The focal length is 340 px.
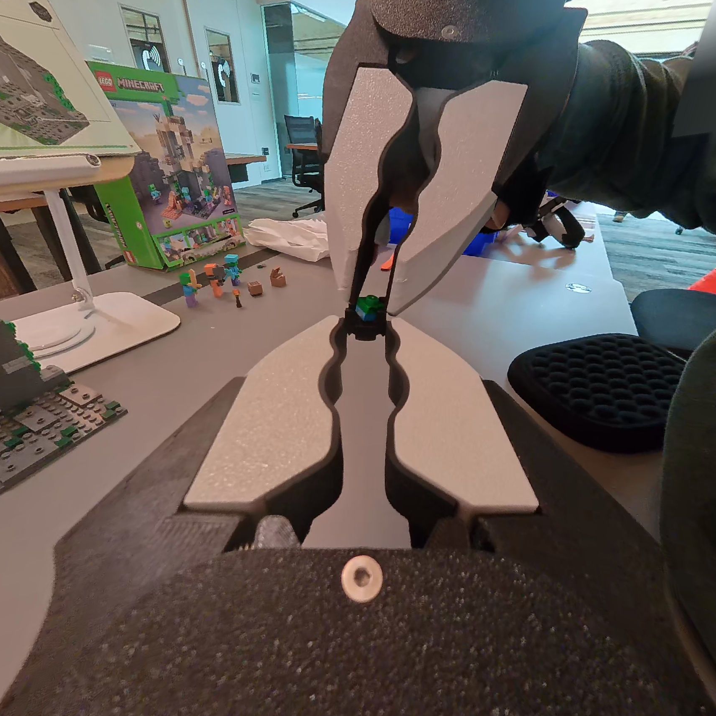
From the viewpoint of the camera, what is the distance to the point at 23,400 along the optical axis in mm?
294

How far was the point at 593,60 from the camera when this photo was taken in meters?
0.203

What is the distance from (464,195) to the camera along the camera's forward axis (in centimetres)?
11.6

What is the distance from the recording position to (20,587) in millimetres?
186

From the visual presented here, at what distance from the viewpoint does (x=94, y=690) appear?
0.041 m

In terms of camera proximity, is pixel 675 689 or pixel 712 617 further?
pixel 712 617

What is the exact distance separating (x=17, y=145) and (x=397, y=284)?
39.5cm

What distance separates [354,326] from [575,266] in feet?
2.168

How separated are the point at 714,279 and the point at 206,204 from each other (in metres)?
2.255

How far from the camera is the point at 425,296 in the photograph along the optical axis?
48.2cm

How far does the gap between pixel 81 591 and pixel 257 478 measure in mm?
28

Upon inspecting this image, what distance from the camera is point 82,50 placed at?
3538 millimetres

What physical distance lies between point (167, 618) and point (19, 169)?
1.347 feet

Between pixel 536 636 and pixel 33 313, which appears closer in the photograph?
pixel 536 636

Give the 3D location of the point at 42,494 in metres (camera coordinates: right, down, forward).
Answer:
(-0.204, 0.087, 0.230)

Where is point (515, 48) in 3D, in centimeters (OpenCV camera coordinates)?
(5.7, -11.3, 11.6)

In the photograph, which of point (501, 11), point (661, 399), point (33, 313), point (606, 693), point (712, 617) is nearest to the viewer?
point (606, 693)

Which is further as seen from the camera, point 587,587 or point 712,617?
point 712,617

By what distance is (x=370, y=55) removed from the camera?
130 mm

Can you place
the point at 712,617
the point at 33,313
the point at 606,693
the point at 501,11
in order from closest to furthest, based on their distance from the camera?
the point at 606,693
the point at 501,11
the point at 712,617
the point at 33,313

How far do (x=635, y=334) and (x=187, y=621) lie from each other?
49.9cm

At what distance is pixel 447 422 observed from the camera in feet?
0.265

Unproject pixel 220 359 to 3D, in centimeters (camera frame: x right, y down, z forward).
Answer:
(-14.1, 0.0, 35.6)
